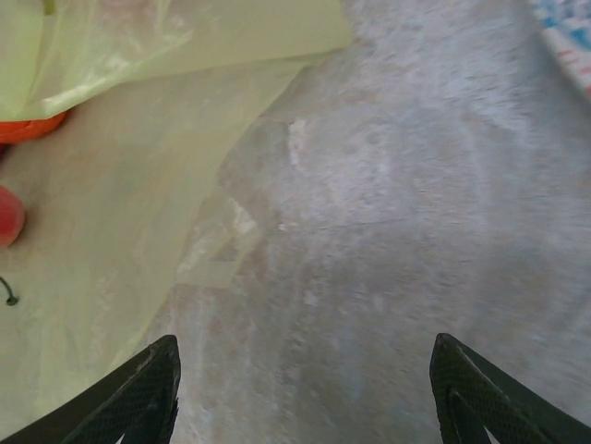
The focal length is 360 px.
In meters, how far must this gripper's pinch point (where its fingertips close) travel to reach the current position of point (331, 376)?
0.026

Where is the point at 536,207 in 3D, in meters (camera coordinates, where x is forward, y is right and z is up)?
(0.107, 0.071, 0.004)

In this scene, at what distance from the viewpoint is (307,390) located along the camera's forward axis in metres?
0.116

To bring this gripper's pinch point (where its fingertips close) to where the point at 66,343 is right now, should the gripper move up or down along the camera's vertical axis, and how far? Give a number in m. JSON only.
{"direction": "down", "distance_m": 0.021}

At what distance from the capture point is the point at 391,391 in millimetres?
107

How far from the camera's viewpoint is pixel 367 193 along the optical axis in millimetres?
130

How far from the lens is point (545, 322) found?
9.8 centimetres

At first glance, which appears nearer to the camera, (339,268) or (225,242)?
(339,268)

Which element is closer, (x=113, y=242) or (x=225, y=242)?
(x=225, y=242)

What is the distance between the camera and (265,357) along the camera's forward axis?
4.93 inches

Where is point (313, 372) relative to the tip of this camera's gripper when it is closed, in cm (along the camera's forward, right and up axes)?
(2.2, 0.3, -1.4)

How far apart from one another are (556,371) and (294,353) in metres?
0.075

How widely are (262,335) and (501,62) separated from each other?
12.8 cm

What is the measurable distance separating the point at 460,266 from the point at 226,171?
3.99 inches

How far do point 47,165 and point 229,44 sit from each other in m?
0.133

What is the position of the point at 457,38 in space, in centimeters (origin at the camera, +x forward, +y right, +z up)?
(13.6, 6.0, 7.0)

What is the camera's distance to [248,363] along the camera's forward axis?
0.127m

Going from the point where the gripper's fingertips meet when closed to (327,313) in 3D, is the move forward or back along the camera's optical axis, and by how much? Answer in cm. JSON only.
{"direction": "forward", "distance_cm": 2.7}

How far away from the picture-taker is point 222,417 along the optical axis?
0.124m

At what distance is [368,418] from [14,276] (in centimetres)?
19.8

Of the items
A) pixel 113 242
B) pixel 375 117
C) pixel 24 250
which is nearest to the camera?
pixel 375 117

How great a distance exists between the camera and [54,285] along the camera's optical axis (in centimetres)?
17.9

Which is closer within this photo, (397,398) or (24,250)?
(397,398)

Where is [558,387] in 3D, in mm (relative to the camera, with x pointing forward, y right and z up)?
(92, 67, -42)

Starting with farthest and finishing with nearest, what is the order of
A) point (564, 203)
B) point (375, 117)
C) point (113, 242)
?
point (113, 242) > point (375, 117) > point (564, 203)

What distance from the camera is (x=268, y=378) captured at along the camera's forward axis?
0.122 m
